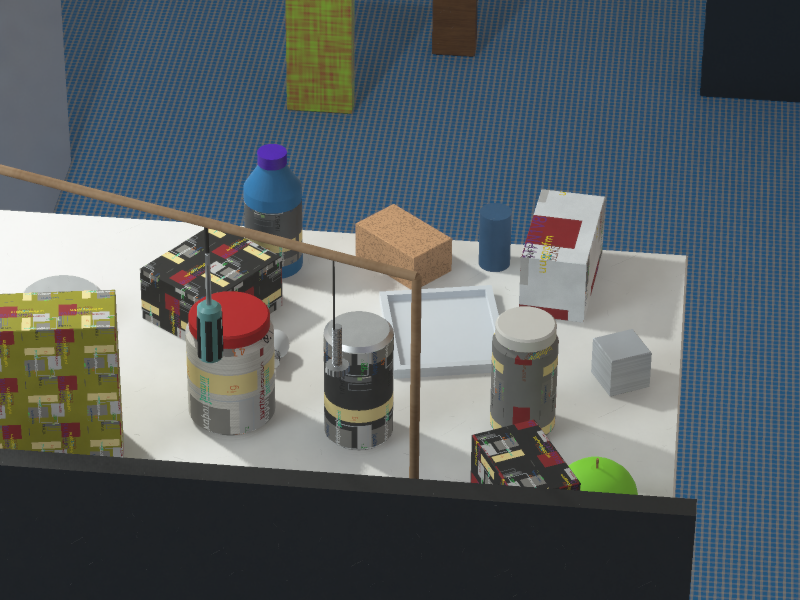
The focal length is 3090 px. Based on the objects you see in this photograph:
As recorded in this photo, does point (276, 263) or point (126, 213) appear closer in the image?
point (276, 263)

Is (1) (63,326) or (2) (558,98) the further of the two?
(2) (558,98)

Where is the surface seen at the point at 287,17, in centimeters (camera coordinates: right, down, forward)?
(-17.2, -43.2, 473.5)

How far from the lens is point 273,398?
297.9 centimetres

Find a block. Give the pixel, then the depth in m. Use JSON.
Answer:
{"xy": [621, 362], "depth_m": 3.006}

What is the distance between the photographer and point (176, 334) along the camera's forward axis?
3.10 meters

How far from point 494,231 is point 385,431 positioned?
31.3 cm

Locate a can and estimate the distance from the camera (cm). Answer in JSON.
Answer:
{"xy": [364, 386], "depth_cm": 290.6}

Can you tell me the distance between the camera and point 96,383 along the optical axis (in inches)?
112.74

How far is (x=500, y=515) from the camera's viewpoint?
2.31m

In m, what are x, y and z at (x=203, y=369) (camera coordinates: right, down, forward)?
(-0.186, 0.066, 2.928)

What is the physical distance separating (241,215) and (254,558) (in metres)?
2.27

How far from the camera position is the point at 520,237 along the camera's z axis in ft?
14.94

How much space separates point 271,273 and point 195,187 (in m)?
1.56

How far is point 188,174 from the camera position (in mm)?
4684

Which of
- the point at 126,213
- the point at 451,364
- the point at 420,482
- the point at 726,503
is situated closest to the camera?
the point at 420,482

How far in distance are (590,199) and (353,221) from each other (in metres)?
1.43

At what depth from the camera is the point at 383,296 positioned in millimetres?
3143

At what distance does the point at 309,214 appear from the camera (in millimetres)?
4598
